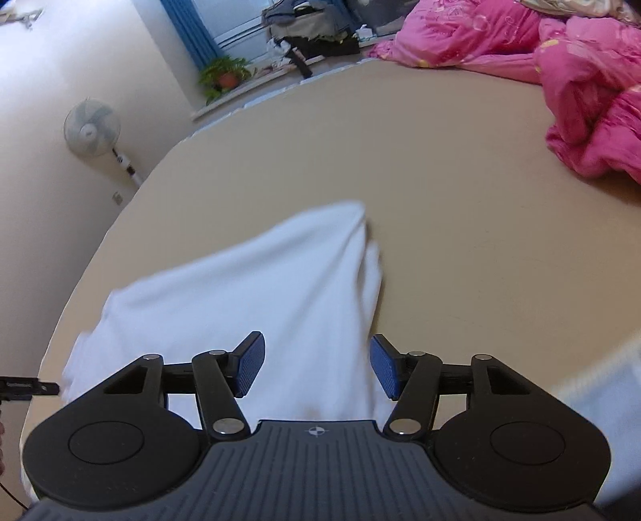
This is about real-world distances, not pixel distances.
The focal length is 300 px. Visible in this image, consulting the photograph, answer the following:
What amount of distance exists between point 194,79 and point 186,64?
16.4 cm

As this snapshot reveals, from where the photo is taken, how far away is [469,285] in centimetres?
27.7

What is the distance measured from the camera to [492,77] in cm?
63.6

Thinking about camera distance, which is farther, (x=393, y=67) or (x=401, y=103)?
(x=393, y=67)

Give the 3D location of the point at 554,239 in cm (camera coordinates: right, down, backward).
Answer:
(27.0, -3.9, -26.6)

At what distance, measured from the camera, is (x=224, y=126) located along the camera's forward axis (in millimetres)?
1194

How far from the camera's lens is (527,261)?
0.266 metres

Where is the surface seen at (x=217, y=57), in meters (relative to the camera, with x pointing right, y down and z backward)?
(-0.813, -1.709, -1.818)

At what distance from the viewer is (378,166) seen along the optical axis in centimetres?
48.2

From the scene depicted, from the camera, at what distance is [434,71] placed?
2.623 ft

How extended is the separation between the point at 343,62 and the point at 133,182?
1749 millimetres

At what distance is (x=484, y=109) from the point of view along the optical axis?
0.514 metres

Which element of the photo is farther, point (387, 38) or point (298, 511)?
point (387, 38)

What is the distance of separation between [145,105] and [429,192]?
2106 millimetres

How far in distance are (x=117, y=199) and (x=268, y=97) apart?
4.594 ft

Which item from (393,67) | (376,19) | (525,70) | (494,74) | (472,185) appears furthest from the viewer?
(376,19)

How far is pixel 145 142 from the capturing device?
175.8cm
